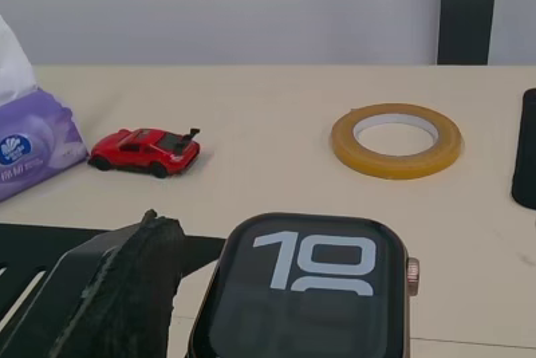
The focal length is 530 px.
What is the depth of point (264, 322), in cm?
9.3
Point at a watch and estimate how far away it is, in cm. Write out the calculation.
Location: (302, 330)
Opposite edges: (204, 302), (408, 324)
Apparent size = sqrt((408 - 204)^2 + (324 - 302)^2) = 205 px
Actual size: about 3.6 cm
Distance from the camera = focal length * actual size / apparent size = 530 * 3.6 / 205 = 9.3 cm
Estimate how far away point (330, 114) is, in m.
0.534
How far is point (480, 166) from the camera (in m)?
0.438
